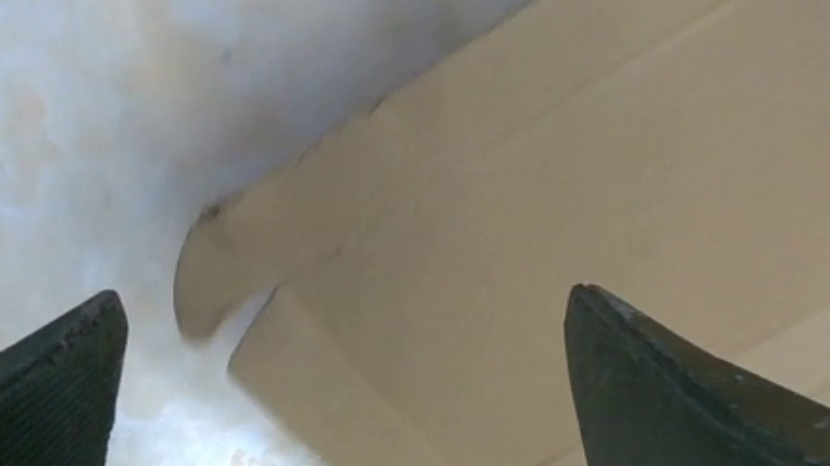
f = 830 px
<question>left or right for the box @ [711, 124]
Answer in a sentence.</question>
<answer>The answer is right.</answer>
